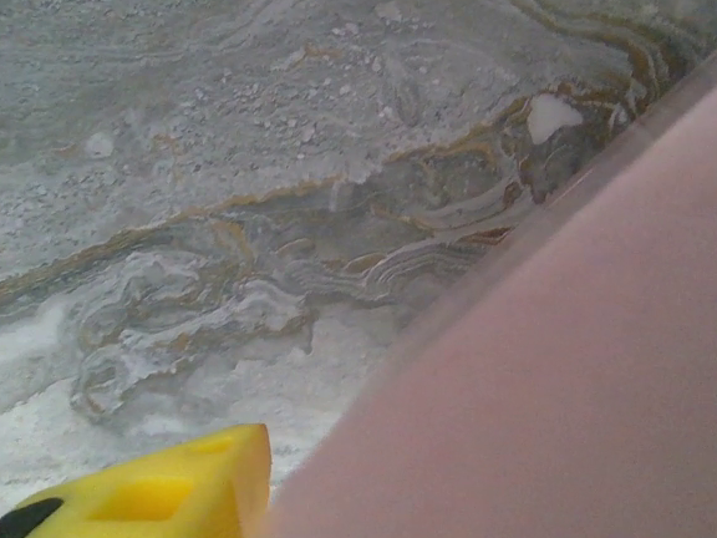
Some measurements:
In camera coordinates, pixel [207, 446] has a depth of 0.081 m.
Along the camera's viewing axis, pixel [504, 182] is 0.195 m out.
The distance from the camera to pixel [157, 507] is 0.073 m.
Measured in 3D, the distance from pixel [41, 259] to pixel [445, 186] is 0.165 m.
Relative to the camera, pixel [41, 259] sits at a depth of 0.195 m.
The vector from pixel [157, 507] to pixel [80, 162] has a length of 0.164 m.
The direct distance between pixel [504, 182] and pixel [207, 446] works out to 0.155 m.
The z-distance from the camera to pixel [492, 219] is 0.196 m.
